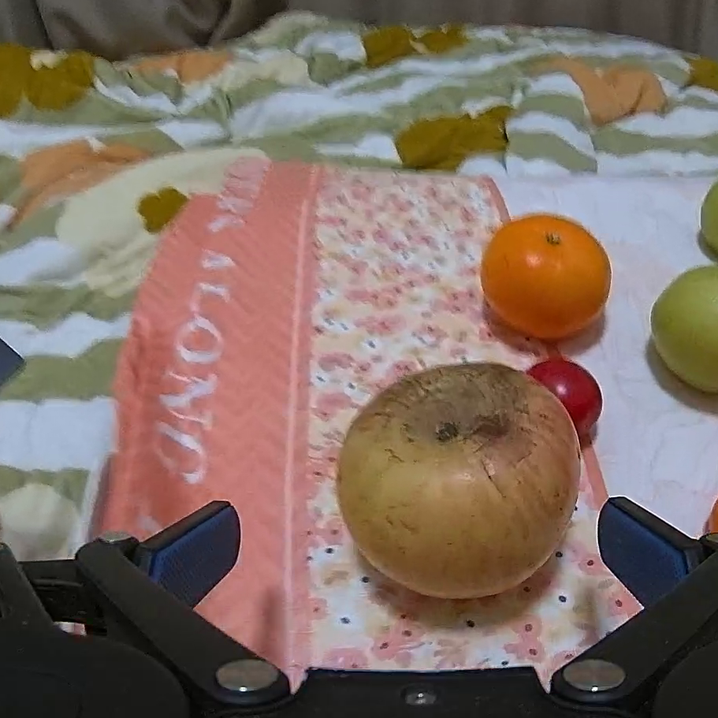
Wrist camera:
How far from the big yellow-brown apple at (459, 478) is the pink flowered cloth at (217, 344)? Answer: 0.153 m
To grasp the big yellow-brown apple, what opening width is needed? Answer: 0.068 m
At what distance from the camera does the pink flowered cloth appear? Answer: 0.254 m
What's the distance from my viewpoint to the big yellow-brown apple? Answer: 0.147 m
